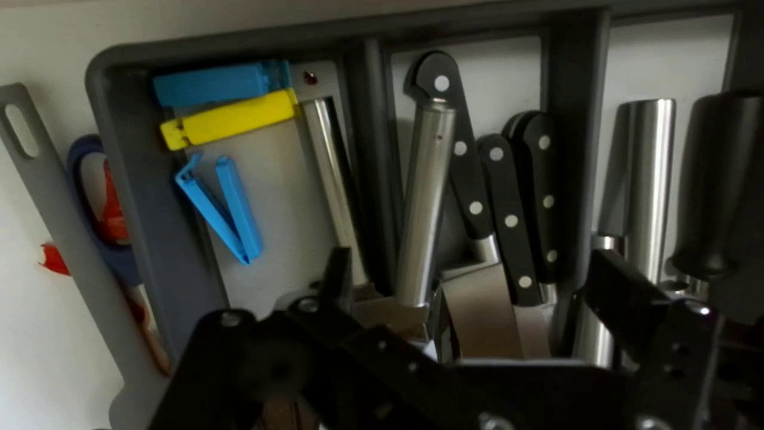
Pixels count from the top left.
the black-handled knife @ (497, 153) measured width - 2 centimeters
